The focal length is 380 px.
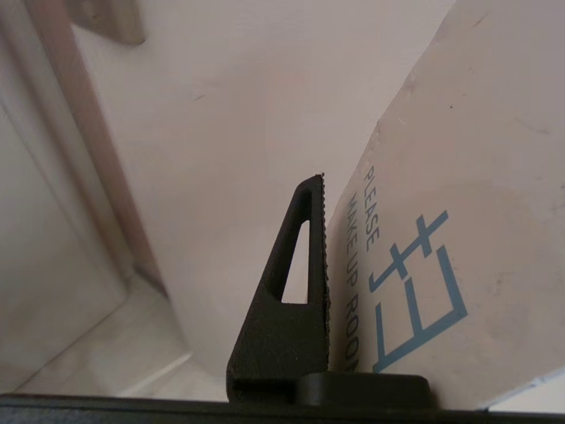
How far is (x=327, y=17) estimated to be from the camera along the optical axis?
0.643ft

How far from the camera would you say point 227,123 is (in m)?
0.30

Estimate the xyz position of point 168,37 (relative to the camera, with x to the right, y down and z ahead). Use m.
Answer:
(-0.083, -0.127, 0.279)

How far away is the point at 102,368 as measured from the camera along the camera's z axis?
0.99m

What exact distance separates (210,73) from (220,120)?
0.04 meters

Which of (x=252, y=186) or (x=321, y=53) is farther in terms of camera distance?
(x=252, y=186)

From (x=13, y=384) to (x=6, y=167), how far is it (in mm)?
574

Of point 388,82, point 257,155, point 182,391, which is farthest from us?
point 182,391

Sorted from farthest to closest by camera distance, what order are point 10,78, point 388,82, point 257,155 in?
1. point 10,78
2. point 257,155
3. point 388,82

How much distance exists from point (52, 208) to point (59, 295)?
24.5 centimetres

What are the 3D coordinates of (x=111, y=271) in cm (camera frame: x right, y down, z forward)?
(-45.4, 15.8, 102.7)

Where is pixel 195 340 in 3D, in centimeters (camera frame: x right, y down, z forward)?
(-18.7, 27.5, 82.0)

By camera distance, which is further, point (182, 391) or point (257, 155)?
point (182, 391)

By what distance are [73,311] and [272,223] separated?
84.9 cm

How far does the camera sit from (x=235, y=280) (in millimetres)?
495

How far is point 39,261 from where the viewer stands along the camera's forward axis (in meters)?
0.83

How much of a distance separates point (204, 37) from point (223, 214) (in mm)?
187

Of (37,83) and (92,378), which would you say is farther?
(92,378)

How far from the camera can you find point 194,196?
0.42 metres

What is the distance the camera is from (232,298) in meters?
0.55

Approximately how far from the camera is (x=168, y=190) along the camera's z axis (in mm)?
446

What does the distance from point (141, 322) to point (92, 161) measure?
46.1 cm

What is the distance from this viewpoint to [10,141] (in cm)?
67.7
